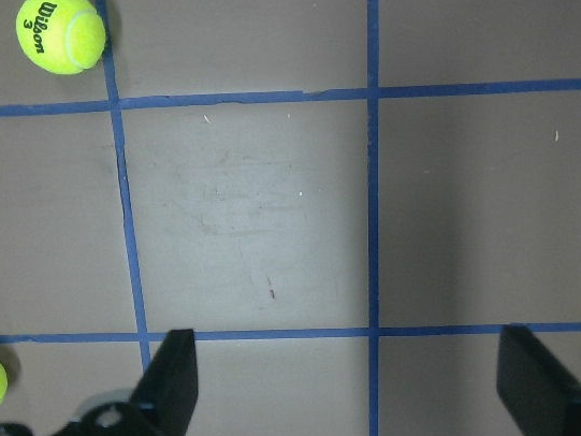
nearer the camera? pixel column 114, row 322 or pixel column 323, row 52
pixel column 323, row 52
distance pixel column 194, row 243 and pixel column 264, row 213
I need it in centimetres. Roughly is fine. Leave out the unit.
8
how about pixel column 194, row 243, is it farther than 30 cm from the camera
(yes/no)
Yes
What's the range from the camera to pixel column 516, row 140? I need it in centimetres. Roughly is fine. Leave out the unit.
45
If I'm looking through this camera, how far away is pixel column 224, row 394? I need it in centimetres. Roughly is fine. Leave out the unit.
54
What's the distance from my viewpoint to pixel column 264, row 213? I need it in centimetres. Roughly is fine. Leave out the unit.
48
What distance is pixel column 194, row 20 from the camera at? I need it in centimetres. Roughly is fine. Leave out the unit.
44
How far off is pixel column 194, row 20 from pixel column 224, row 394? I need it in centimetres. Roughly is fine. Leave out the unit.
37
